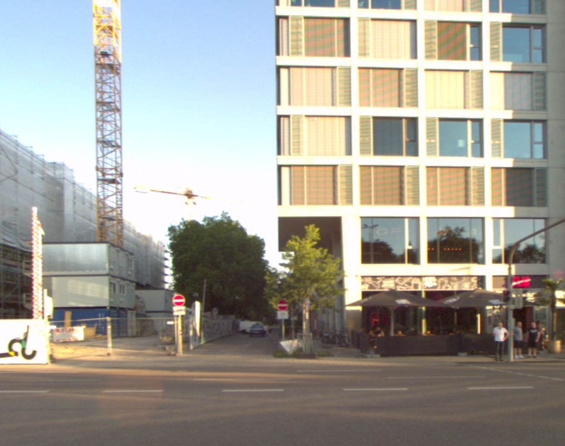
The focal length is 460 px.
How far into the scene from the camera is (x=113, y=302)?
40.8 m

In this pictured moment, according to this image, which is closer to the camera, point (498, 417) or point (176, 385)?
point (498, 417)

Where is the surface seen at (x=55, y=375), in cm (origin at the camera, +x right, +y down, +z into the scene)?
(-855, 574, 1692)

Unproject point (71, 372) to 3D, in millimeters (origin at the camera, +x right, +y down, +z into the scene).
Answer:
(-8414, 5958, 17884)

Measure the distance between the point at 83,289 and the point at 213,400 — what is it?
1348 inches

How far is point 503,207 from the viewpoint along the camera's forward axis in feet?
94.9

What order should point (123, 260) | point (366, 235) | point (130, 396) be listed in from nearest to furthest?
point (130, 396), point (366, 235), point (123, 260)

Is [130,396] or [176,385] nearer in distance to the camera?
[130,396]

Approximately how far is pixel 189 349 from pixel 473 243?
61.6 metres

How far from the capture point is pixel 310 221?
98.0ft

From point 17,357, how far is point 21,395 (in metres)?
10.9

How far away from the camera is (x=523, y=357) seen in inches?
793

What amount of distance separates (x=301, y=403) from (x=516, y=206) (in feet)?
82.0

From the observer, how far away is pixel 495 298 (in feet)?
76.2

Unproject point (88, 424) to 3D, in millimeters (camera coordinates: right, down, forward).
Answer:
(-3379, 3487, 7595)

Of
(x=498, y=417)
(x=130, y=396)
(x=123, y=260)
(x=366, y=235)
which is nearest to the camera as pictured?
(x=498, y=417)

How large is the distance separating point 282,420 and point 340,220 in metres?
22.7

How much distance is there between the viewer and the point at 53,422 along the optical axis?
784 cm

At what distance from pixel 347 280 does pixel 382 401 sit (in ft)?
62.0

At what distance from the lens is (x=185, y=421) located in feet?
24.9

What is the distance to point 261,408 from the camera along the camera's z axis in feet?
28.4

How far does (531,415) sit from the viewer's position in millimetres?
7373

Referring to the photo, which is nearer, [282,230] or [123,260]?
[282,230]
